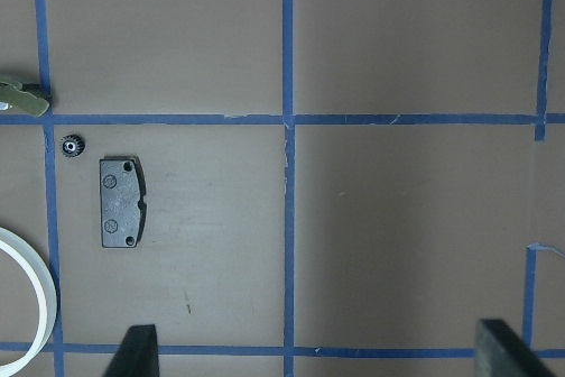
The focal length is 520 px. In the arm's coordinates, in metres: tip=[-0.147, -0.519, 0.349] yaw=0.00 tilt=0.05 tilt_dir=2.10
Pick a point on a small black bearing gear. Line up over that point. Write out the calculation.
Small black bearing gear: at (73, 144)
Going straight down, the gripper lands at: (297, 180)
Error right in the image ≈ -0.219 m
Error up in the image ≈ 0.041 m
Image right, in the arm's axes = (cos(yaw), sin(yaw)) = (cos(0.00), sin(0.00)) = (1.000, 0.000)
Image up, in the arm's axes = (-sin(yaw), cos(yaw)) = (0.000, 1.000)
Move = error right * image right + error up * image up = -0.219 * (1.000, 0.000) + 0.041 * (0.000, 1.000) = (-0.219, 0.041) m
Target = tip + move = (-0.147, -0.519) + (-0.219, 0.041) = (-0.366, -0.478) m
Distance to move = sqrt((-0.219)^2 + 0.041^2) = 0.223 m
Already lined up (within 0.02 m)? 0.223 >= 0.02, so no
